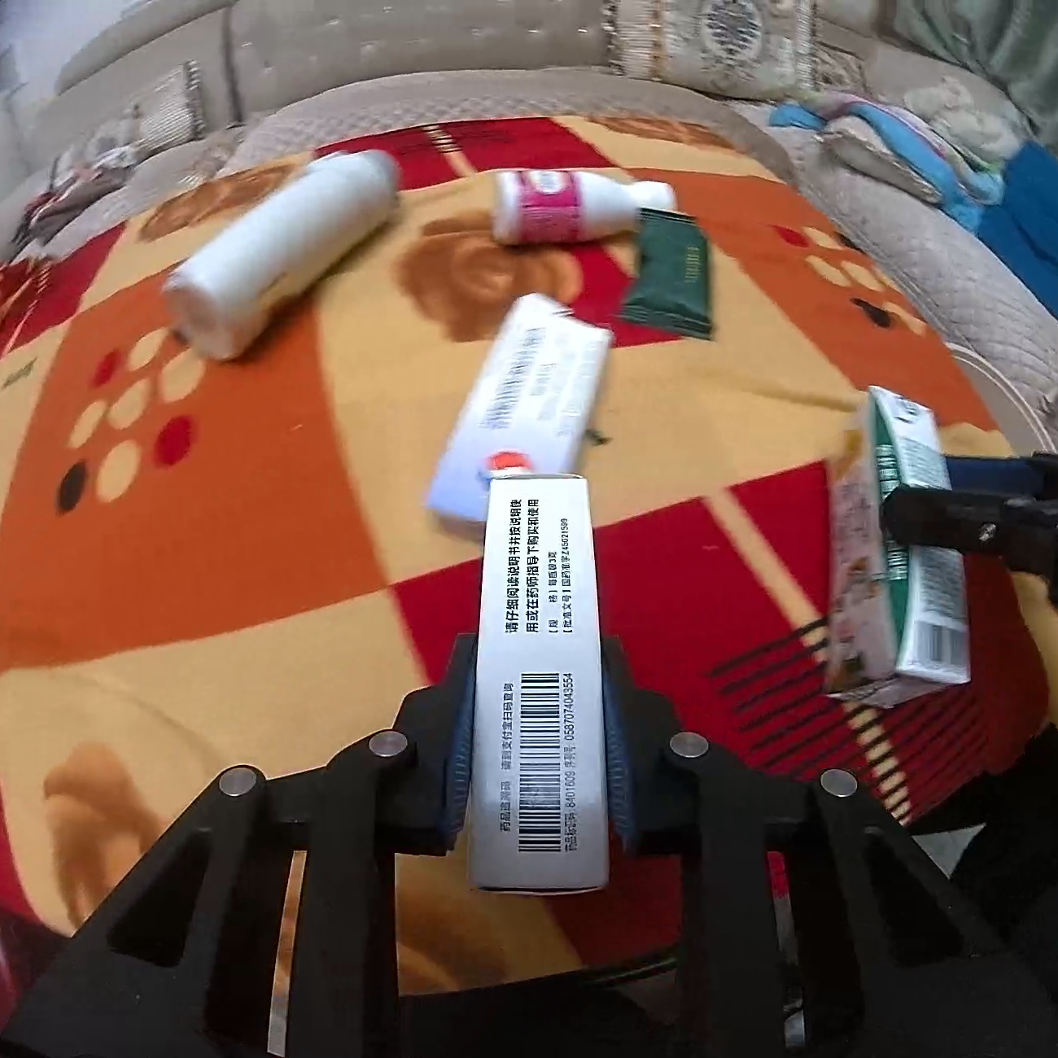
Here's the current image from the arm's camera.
Write the position of the dark green packet relative to the camera as x, y, z, in meters, using the axes x forward, y left, z up.

(0.237, -0.072, 0.129)

What is the 3D position of the white bottle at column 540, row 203 relative to the camera, given as x, y, z in meters with axes x forward, y left, z up?

(0.242, -0.003, 0.187)

